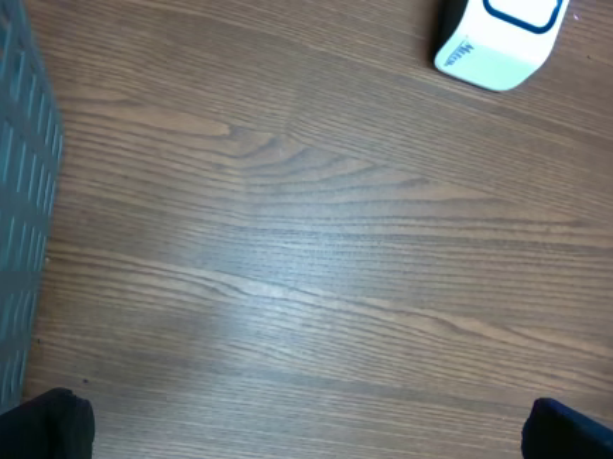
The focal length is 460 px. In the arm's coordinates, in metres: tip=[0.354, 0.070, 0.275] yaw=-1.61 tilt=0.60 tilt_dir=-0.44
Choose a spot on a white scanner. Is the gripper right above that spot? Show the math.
White scanner: at (497, 33)
Where the gripper would land: (211, 329)
Offset right in the image ≈ 0.222 m
Offset up in the image ≈ 0.248 m
Image right, in the arm's axes = (cos(yaw), sin(yaw)) = (cos(-1.61), sin(-1.61)) = (-0.039, -0.999)
Image up, in the arm's axes = (-sin(yaw), cos(yaw)) = (0.999, -0.039)
Move = offset right * image right + offset up * image up = 0.222 * (-0.039, -0.999) + 0.248 * (0.999, -0.039) = (0.239, -0.231) m
New position = tip + move = (0.354, 0.070) + (0.239, -0.231) = (0.593, -0.161) m
Distance to move = sqrt(0.239^2 + (-0.231)^2) = 0.332 m
Lined up (within 0.02 m)? 0.332 >= 0.02, so no
